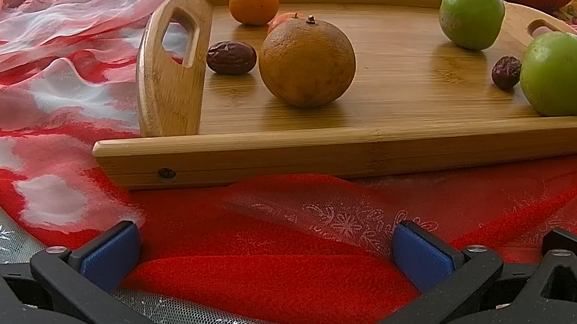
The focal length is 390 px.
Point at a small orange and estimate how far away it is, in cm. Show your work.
Location: (254, 3)
Endpoints: (228, 4), (278, 4)
Size in pixels = 278 - 228 = 50 px
Real size ≈ 4.0 cm
Depth = focal length * real size / size in pixels = 390 * 4.0 / 50 = 31.2 cm
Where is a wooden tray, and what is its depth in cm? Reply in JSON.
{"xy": [422, 104], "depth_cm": 21.5}
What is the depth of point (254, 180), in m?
0.160
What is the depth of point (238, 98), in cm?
21.9
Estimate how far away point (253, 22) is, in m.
0.302
